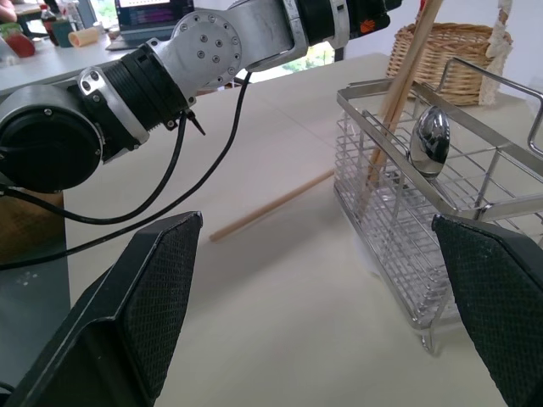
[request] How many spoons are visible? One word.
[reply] One
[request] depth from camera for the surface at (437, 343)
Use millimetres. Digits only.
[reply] 266
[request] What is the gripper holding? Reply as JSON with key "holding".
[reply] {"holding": null}
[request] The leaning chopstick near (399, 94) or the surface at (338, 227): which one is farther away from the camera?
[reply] surface at (338, 227)
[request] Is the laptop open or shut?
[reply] The laptop is open.
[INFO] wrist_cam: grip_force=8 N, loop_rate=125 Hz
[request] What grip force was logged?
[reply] The logged grip force was 8 N.
